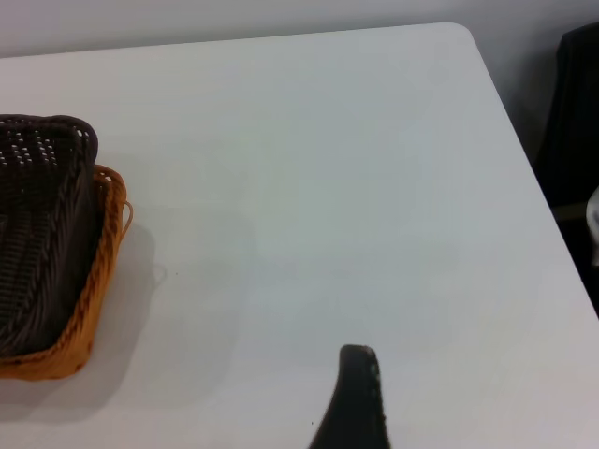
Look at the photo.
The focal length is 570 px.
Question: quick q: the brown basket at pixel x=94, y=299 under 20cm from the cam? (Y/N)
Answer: N

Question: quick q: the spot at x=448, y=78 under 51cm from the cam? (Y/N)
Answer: N

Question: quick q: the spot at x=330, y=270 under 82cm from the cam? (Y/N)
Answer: Y

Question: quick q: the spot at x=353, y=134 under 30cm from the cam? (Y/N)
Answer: N

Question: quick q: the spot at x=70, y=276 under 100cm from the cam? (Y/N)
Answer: Y

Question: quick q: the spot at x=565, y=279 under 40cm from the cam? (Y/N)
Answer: N

